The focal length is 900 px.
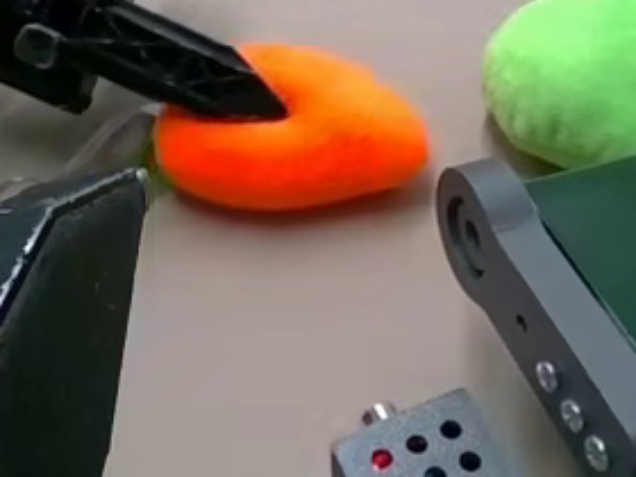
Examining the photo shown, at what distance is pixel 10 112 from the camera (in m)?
0.37

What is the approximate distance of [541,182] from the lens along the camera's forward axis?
0.25 meters

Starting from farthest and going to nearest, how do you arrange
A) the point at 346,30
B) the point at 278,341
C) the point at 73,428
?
1. the point at 346,30
2. the point at 278,341
3. the point at 73,428

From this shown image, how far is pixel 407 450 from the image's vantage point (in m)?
0.23

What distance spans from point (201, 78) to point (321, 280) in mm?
81

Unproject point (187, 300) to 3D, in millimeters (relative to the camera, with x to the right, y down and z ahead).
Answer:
(-42, 20, 295)

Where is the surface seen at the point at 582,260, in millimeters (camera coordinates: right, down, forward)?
(68, 5, 230)

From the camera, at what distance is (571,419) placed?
8.31 inches

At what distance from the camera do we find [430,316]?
0.29m

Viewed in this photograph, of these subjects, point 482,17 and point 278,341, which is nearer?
point 278,341

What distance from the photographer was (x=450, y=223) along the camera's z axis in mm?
259

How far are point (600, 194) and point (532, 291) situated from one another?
0.05 meters

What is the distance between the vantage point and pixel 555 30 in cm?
32.8

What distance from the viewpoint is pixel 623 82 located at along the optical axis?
0.31 metres

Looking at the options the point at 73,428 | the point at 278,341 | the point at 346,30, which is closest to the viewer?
the point at 73,428

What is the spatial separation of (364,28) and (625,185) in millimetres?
181

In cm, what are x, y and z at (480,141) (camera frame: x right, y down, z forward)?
(6.3, -3.7, 34.3)

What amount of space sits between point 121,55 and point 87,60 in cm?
1.3

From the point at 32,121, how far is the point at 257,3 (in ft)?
0.39

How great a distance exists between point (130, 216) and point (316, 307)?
0.20m

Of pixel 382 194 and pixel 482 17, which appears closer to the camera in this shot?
pixel 382 194

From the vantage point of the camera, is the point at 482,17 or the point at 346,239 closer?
the point at 346,239

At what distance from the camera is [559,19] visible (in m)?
0.33
